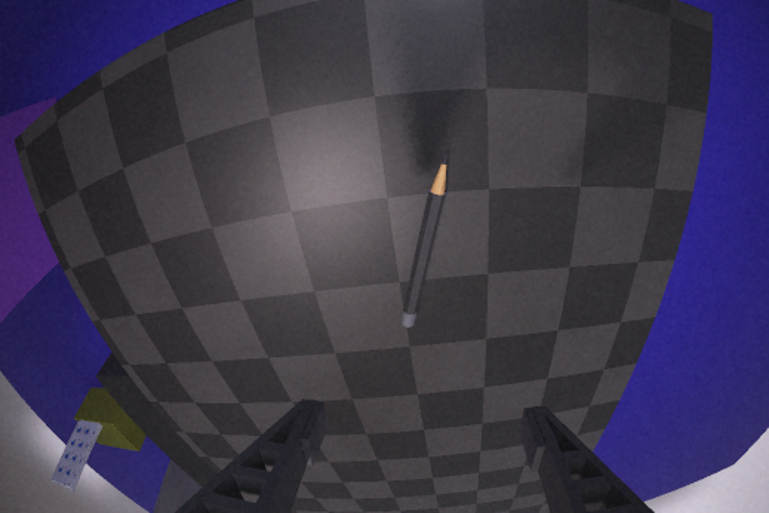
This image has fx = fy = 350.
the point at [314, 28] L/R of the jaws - Left.
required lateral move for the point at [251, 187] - Left.
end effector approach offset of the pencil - 12 centimeters.
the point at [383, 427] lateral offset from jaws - Left: 5 centimeters.
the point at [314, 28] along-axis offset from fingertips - 9 centimeters.
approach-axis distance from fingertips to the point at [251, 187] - 11 centimeters.
